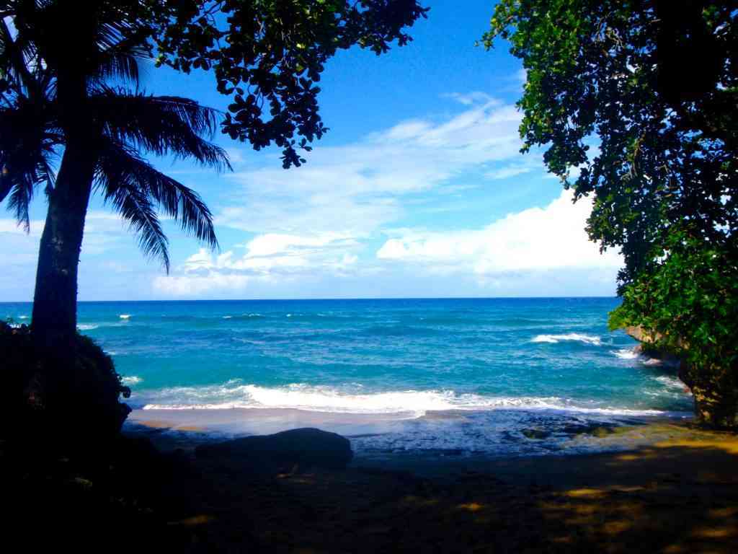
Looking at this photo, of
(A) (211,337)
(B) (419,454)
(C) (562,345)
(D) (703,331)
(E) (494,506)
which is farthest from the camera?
(A) (211,337)

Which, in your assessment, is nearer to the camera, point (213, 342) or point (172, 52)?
point (172, 52)

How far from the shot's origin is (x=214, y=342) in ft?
112

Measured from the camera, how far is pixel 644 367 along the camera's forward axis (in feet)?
72.0

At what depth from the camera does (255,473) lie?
7.40 m

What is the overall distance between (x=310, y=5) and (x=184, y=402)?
43.4 ft

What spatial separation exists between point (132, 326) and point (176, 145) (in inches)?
1705

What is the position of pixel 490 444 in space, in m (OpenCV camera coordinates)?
(2.41, 3.33, 9.78)

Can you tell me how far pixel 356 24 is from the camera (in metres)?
6.83

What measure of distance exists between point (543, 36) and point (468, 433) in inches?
311

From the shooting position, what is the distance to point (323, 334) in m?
39.7

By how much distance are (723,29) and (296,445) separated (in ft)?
28.6

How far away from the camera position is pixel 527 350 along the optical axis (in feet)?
94.5

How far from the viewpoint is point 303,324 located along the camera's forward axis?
164ft

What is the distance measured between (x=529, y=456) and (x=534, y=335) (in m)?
30.7

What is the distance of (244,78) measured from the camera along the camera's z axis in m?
5.44

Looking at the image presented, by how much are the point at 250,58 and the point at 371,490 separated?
5.63 meters

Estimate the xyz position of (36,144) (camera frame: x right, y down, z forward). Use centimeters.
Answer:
(-571, -227, 846)

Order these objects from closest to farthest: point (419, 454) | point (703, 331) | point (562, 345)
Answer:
point (703, 331)
point (419, 454)
point (562, 345)

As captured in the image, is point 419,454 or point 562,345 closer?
point 419,454

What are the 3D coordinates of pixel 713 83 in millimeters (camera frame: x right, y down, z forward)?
(4543, -2549, 6492)

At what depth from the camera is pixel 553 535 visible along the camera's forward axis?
4.99 m
